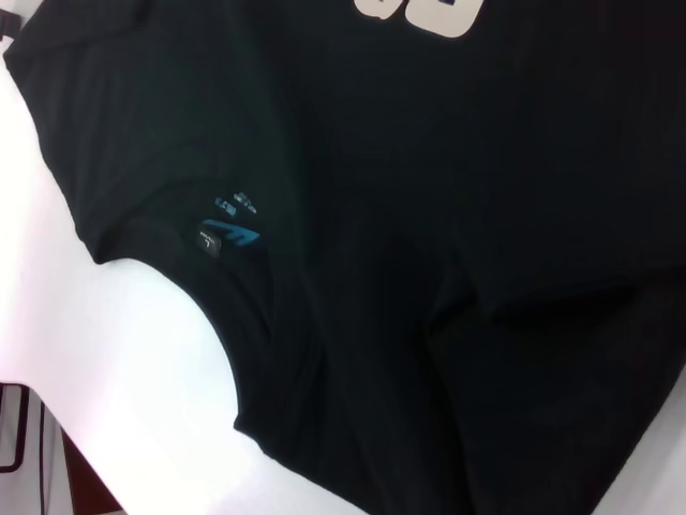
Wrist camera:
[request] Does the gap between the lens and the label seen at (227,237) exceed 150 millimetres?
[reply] Yes.
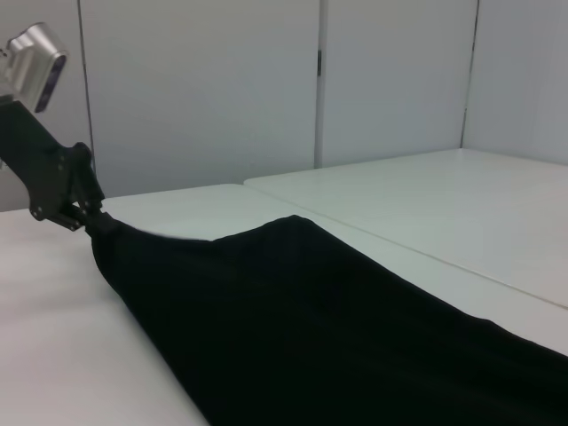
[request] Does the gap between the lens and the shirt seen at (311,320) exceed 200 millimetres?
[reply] Yes.
